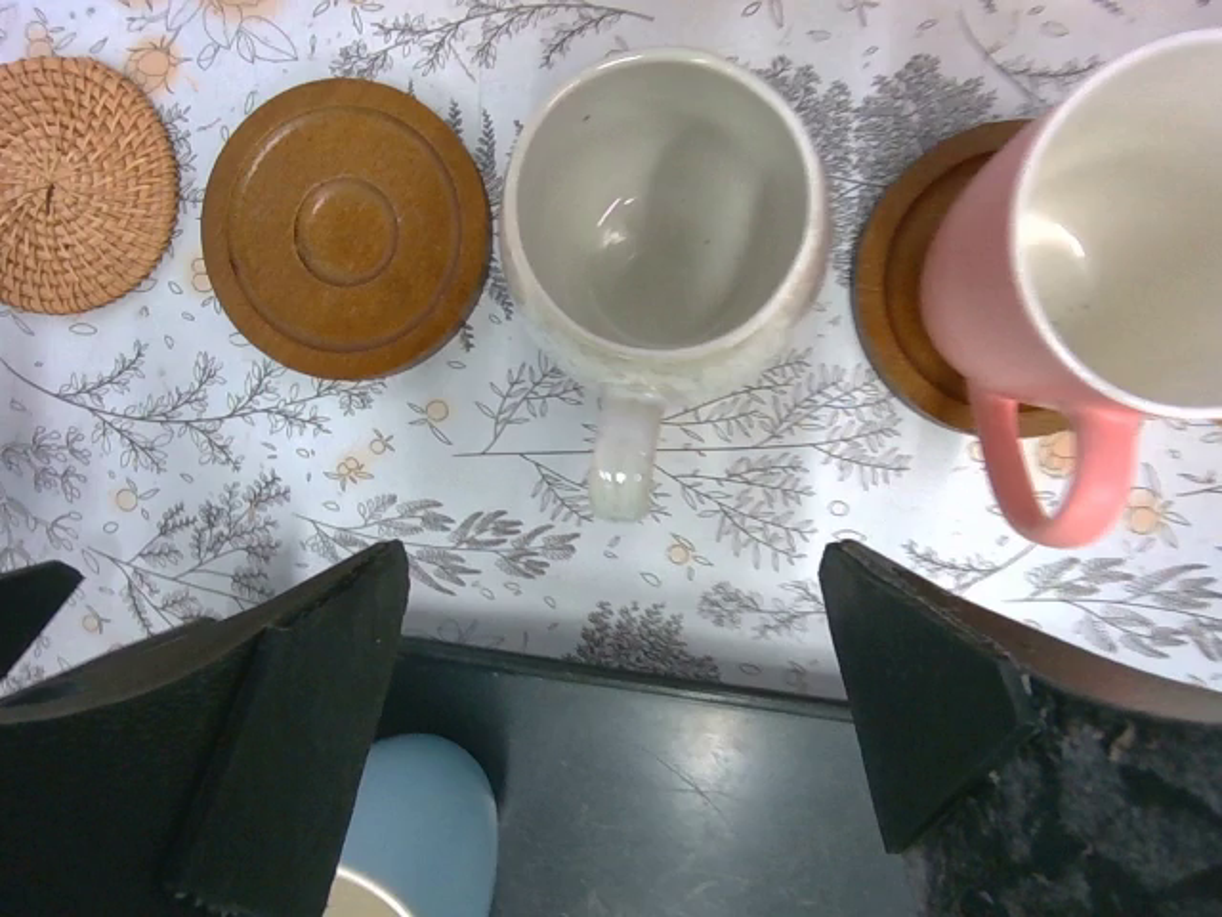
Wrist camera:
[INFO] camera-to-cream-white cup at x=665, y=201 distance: 256 millimeters
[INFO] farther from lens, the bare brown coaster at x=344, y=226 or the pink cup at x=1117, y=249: the bare brown coaster
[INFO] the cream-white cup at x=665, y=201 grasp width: 81 millimeters
